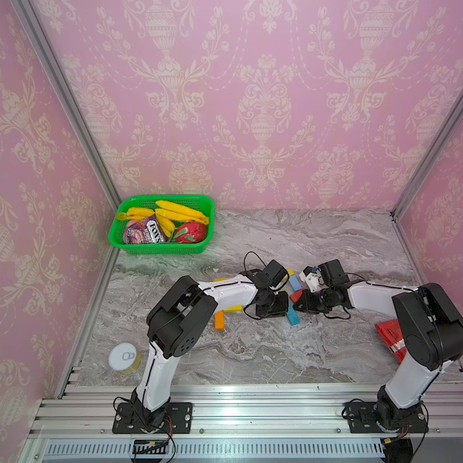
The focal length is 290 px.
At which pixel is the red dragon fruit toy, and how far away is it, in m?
(185, 233), 1.053 m
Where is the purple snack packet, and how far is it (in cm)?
(147, 230), 107.1 cm
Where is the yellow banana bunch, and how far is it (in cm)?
(165, 213), 110.4 cm
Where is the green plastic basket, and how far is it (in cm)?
(142, 224), 107.2 cm
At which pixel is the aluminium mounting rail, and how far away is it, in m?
(308, 424), 0.747 m
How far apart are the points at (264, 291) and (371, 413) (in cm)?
43.2
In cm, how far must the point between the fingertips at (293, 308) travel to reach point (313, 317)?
7.0
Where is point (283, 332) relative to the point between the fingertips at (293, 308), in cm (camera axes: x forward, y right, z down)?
-4.9, -4.1, 6.6
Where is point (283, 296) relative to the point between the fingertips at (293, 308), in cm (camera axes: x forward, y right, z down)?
-8.7, -4.6, -5.6
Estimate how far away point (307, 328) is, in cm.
91.3
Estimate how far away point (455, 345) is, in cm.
48.9
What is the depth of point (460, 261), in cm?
92.0
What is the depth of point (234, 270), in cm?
105.3
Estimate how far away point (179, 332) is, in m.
0.519
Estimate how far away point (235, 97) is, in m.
0.888
